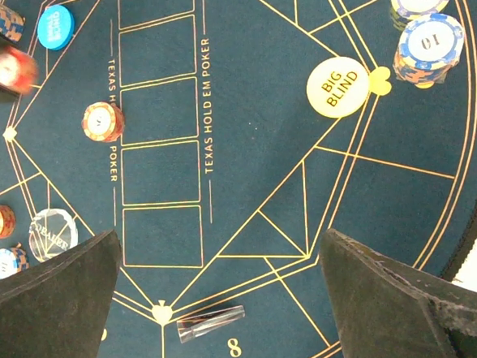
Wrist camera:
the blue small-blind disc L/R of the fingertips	left
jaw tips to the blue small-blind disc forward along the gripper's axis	323 millimeters
